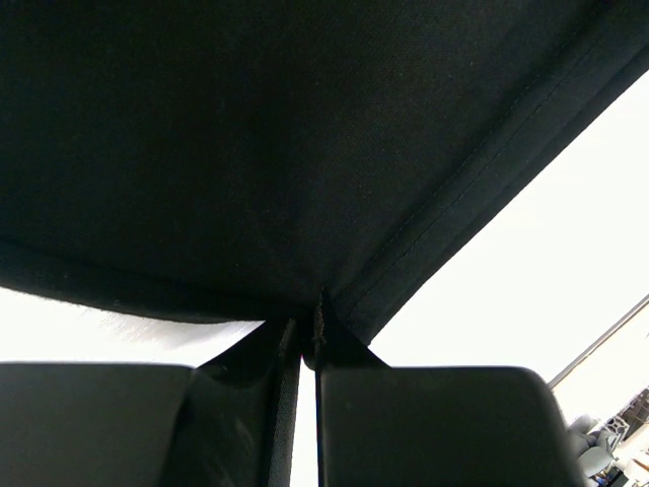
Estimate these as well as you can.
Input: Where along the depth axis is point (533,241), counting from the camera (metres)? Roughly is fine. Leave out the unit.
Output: 0.22
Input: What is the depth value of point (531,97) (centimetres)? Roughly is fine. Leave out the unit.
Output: 14
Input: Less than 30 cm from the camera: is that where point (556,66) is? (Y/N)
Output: Y.
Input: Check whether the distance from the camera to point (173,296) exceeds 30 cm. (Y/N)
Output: N.
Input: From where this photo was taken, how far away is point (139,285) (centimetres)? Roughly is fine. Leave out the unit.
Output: 11
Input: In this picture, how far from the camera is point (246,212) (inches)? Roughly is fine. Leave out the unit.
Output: 4
